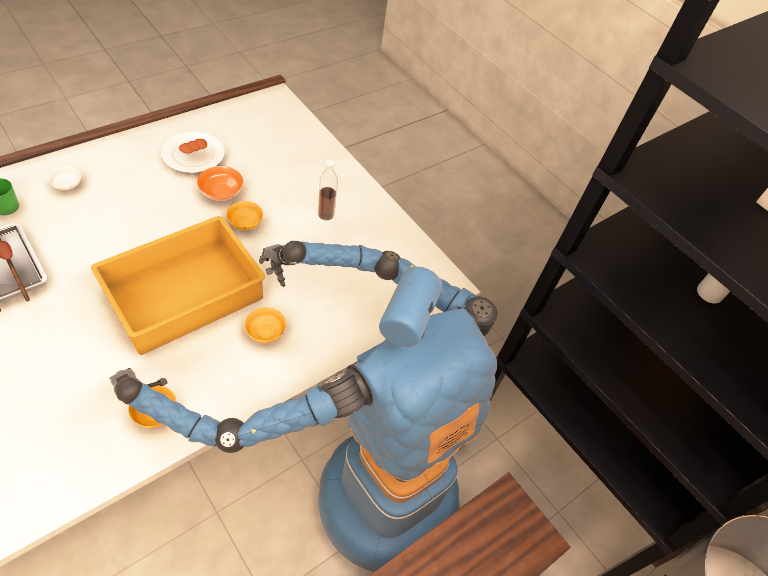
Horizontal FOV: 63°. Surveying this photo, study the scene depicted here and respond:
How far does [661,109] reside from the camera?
3022mm

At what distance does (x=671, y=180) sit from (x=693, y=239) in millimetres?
192

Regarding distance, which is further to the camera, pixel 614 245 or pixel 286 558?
pixel 286 558

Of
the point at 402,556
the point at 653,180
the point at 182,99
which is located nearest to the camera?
the point at 653,180

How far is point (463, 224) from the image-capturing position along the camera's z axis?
3674 millimetres

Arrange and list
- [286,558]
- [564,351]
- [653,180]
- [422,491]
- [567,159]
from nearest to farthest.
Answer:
[653,180], [564,351], [422,491], [286,558], [567,159]

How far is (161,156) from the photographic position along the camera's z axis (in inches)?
102.08

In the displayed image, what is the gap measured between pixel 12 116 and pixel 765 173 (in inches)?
154.34

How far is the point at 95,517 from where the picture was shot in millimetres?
2444

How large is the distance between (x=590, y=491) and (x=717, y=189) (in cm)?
170.2

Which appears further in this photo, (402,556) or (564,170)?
(564,170)

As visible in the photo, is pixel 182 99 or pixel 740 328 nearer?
pixel 740 328

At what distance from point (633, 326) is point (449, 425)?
566mm

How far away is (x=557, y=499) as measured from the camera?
273.0cm

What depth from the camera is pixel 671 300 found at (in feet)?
5.520

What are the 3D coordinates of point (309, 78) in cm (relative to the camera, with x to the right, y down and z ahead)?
(-51.8, -145.8, 434.0)

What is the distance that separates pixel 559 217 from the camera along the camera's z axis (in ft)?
12.519

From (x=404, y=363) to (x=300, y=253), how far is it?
0.471 meters

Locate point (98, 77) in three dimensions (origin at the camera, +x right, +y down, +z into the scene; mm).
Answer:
(-1856, -1368, 4055)

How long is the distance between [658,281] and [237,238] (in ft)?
4.562

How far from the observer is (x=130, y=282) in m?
2.209

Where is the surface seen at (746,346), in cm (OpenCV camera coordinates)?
(94.1, 15.2, 161.9)

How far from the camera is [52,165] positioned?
250.9cm
